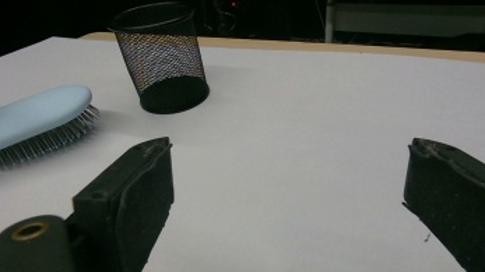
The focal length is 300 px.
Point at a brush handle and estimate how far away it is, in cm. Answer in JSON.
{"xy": [35, 115], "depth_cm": 29.2}
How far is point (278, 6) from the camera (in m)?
1.787
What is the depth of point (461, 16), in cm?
144.0
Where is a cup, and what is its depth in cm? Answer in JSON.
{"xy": [153, 27], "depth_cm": 27.9}
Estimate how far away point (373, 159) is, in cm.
25.6
